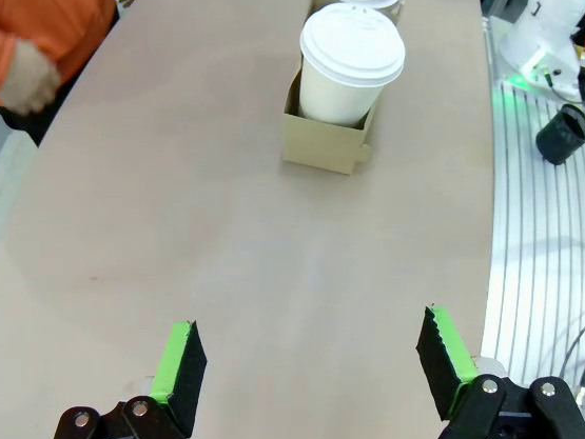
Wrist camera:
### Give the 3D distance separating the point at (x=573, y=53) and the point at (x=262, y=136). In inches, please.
~30.3 inches.

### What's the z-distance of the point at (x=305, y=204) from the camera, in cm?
~43.2 centimetres.

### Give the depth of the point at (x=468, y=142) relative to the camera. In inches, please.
~18.6 inches.

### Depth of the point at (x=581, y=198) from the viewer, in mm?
~621 millimetres.

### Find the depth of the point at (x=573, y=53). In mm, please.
~655 millimetres.

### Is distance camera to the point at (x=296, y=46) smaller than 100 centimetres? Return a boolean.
True

